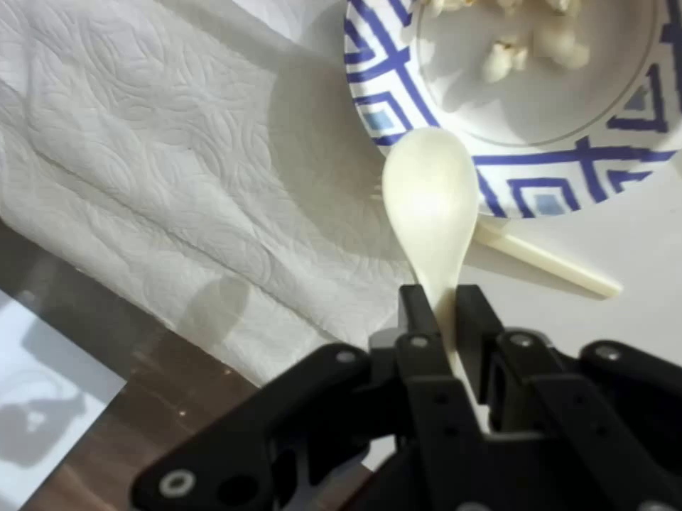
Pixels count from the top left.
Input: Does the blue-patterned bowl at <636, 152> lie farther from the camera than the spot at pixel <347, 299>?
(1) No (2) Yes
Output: 1
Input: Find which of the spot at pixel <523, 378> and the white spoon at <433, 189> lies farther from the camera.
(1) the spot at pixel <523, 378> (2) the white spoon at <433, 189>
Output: 2
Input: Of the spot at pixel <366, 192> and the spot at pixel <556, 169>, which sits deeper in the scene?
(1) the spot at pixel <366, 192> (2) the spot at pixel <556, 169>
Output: 1
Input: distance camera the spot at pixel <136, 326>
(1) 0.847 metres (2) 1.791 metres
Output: 2
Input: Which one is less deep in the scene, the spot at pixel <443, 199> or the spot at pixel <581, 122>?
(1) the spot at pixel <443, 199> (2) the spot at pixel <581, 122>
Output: 1
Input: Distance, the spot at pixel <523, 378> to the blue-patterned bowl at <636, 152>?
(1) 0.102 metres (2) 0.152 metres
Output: 2
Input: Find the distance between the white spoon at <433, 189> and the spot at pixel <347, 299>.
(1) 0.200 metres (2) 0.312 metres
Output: 1
